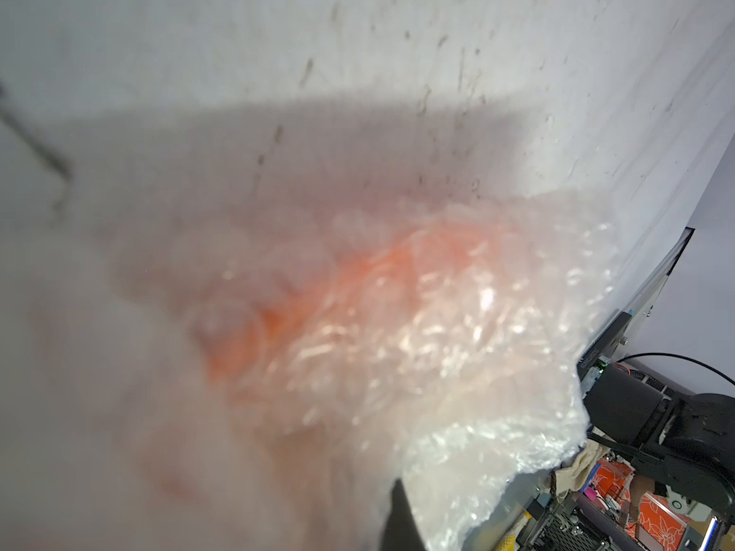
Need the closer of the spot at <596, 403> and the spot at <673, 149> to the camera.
The spot at <673, 149> is in front.

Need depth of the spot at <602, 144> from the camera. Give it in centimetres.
Approximately 11.9 cm.

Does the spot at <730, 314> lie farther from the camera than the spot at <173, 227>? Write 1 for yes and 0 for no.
1

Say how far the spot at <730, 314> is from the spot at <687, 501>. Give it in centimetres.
roughly 38.3 cm

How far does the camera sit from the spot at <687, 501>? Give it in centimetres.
About 25.8 cm.

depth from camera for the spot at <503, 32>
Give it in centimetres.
Depth: 6.7 cm.

